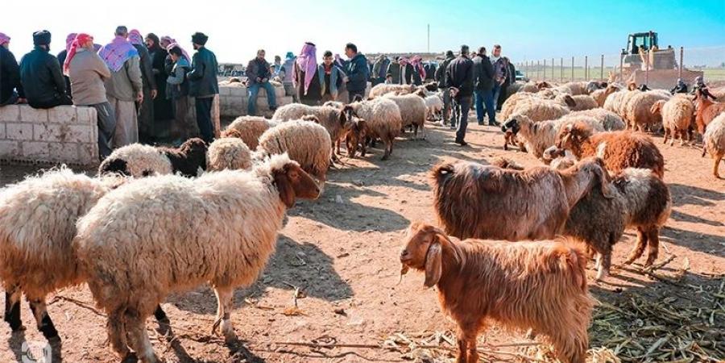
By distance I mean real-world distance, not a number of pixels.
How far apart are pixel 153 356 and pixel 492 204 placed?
121 inches

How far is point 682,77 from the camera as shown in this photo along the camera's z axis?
25922 mm

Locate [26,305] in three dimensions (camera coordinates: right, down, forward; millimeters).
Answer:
(-2987, 1098, 4785)

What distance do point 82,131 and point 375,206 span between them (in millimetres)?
5062

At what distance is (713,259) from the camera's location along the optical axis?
236 inches

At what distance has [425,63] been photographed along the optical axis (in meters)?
29.8

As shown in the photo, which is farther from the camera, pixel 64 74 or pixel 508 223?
pixel 64 74

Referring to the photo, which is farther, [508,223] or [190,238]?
[508,223]

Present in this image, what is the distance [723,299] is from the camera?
5.00m

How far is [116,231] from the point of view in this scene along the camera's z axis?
357cm

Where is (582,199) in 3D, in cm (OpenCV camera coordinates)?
(218, 18, 534)

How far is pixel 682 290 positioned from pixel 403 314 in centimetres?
277

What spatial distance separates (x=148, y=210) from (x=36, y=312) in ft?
4.57

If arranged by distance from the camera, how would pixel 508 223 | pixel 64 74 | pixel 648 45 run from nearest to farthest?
1. pixel 508 223
2. pixel 64 74
3. pixel 648 45

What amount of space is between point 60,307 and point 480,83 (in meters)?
12.8

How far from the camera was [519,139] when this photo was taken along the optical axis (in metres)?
10.6

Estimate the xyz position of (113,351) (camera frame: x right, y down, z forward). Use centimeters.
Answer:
(-179, 122, 388)

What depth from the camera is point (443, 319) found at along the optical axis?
4672 mm

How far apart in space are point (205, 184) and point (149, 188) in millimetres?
432

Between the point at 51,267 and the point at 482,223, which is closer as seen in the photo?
the point at 51,267

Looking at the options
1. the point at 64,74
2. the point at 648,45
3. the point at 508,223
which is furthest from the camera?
the point at 648,45

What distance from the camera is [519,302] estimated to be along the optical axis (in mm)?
3584

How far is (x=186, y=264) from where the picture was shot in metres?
3.82
